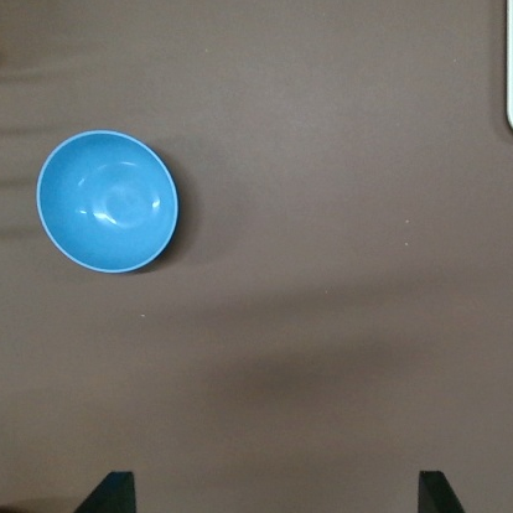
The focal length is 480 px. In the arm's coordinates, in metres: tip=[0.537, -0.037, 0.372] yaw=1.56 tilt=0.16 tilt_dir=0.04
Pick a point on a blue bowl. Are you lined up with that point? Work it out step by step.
Blue bowl: pixel (108, 198)
Going straight down, the gripper lands at: (296, 274)
Error right in the picture ≈ -0.195 m
Error up in the picture ≈ 0.085 m
Picture right, in the arm's axes = (cos(yaw), sin(yaw)) = (cos(1.56), sin(1.56)) = (0.011, 1.000)
Picture up, in the arm's axes = (-sin(yaw), cos(yaw)) = (-1.000, 0.011)
Move = error right × picture right + error up × picture up = -0.195 × (0.011, 1.000) + 0.085 × (-1.000, 0.011) = (-0.087, -0.194) m
Target = tip + move = (0.537, -0.037) + (-0.087, -0.194) = (0.450, -0.231) m
Distance to move = √((-0.087)² + (-0.194)²) = 0.213 m
Lined up (within 0.02 m)? 0.213 ≥ 0.02, so no
